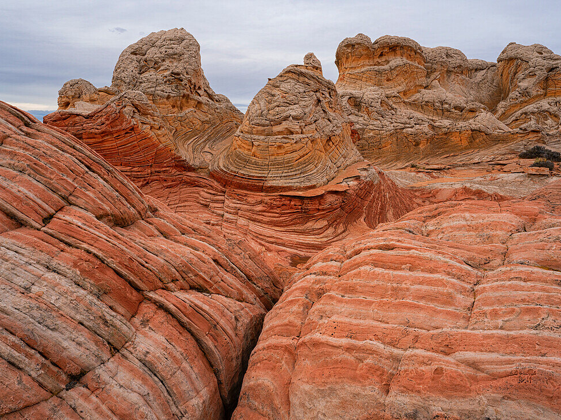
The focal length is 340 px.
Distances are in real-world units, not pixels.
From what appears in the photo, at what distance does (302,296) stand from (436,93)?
1161 inches

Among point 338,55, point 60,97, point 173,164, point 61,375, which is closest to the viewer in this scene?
point 61,375

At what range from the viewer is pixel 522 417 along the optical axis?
3.40 metres

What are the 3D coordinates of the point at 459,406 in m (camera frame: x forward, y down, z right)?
(3.67, 2.13, 1.93)

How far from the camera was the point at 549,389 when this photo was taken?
134 inches

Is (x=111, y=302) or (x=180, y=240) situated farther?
(x=180, y=240)

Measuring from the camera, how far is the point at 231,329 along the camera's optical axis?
19.2ft

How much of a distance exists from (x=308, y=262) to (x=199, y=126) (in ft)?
35.1

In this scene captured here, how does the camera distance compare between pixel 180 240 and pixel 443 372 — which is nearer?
pixel 443 372

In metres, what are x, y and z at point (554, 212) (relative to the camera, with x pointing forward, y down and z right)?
(6.39, 0.05, 5.14)

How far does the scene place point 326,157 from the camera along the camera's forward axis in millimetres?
13697

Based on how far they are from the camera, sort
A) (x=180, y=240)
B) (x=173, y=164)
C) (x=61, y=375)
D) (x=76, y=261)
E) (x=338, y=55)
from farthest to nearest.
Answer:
(x=338, y=55) → (x=173, y=164) → (x=180, y=240) → (x=76, y=261) → (x=61, y=375)

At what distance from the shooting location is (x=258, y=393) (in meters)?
5.00

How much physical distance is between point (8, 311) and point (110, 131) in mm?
9697

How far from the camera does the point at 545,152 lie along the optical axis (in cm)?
2047

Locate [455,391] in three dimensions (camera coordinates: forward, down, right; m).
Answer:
(3.77, 2.01, 1.94)

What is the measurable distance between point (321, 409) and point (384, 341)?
1.18 metres

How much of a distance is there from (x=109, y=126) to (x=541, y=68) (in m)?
36.8

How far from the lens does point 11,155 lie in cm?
501

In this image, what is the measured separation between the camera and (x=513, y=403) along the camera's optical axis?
3.48 meters

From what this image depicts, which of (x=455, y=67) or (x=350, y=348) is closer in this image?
(x=350, y=348)

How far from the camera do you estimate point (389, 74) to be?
1190 inches

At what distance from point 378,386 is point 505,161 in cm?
2214
